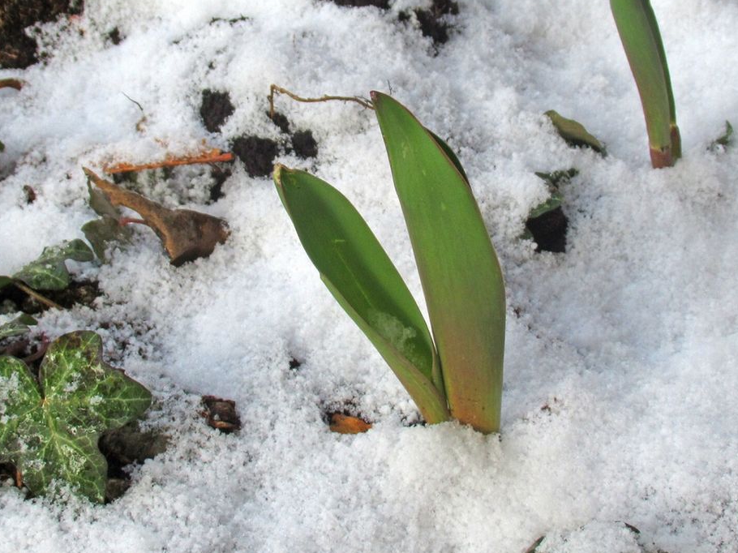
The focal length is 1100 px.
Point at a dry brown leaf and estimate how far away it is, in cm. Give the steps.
Pixel: (169, 223)
Endpoints: (83, 169), (215, 246)
Span in pixels = √((215 − 83)² + (246 − 169)²) = 153 px
Physical span ≈ 5.1 cm
Distance = focal length × physical span ÷ span in pixels = 1100 × 5.1 ÷ 153 = 36.7 cm
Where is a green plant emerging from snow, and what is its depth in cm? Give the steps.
Pixel: (439, 266)
Endpoints: (373, 95), (486, 431)
Span in pixels = √((486 − 373)² + (431 − 95)²) = 354 px
Physical span ≈ 9.0 cm
Distance = focal length × physical span ÷ span in pixels = 1100 × 9.0 ÷ 354 = 28.0 cm
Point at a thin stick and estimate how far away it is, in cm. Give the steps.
Pixel: (172, 162)
Endpoints: (104, 171), (232, 155)
Span in pixels = √((232 − 104)² + (171 − 155)²) = 129 px
Physical span ≈ 4.6 cm
Distance = focal length × physical span ÷ span in pixels = 1100 × 4.6 ÷ 129 = 39.2 cm
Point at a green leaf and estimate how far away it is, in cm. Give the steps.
Pixel: (451, 266)
Endpoints: (386, 95), (495, 428)
Span in pixels = √((495 − 386)² + (428 − 95)²) = 350 px
Physical span ≈ 8.7 cm
Distance = focal length × physical span ÷ span in pixels = 1100 × 8.7 ÷ 350 = 27.3 cm
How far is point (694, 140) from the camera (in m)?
0.407
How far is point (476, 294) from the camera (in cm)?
27.8
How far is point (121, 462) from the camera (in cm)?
31.6
